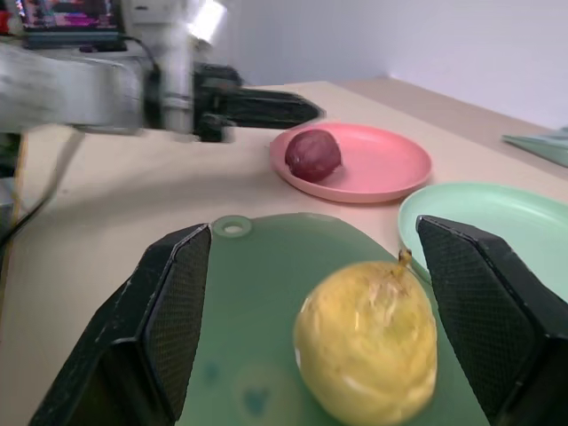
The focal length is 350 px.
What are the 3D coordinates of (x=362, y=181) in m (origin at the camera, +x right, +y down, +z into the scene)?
(0.096, -0.035, 0.402)

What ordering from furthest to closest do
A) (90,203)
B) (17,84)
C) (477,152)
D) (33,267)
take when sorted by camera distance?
(477,152) → (90,203) → (33,267) → (17,84)

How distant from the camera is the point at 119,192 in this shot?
14.62 inches

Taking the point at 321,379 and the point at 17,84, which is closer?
the point at 321,379

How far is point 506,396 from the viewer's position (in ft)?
0.211

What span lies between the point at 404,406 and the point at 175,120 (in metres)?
0.241

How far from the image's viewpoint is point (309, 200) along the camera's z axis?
0.370 meters

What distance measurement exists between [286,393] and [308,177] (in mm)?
245

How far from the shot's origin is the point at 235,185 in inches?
15.32

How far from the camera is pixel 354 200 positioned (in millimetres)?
358

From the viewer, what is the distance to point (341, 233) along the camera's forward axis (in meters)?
0.319

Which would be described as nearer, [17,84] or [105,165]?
[17,84]

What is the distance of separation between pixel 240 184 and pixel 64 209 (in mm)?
178

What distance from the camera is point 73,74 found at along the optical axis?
9.51 inches

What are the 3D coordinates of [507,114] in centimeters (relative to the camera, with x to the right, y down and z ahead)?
(43.3, -18.6, 65.9)

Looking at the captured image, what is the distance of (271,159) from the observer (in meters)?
0.422

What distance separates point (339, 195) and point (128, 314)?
0.311 m

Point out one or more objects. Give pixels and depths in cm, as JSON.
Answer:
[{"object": "pink plate", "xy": [382, 169], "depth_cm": 42.6}, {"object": "purple-red egg", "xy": [312, 153], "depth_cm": 38.4}]
